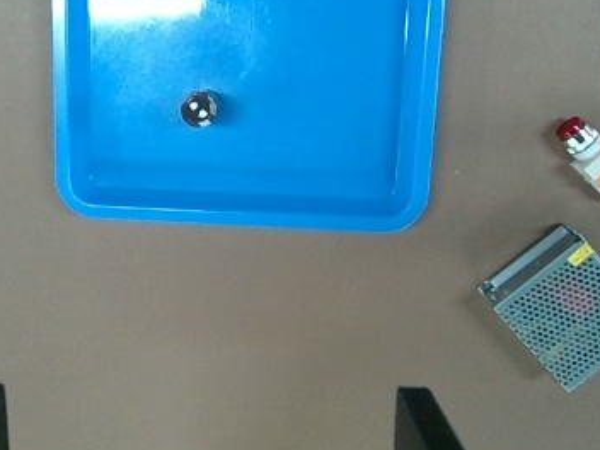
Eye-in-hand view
The range from the camera to pixel (29, 249) is 24.5 inches.
The range from the camera to pixel (159, 17) is 22.5 inches.
Along the camera's viewing axis, pixel (282, 305) is 25.4 inches out.
The distance between the lens and pixel (333, 67) is 23.1 inches.
The depth of pixel (128, 338) is 25.6 inches.
The Euclidean distance from pixel (282, 305) to pixel (0, 19) measures 14.7 inches.
Pixel (31, 254) appears at a camera distance of 24.6 inches.
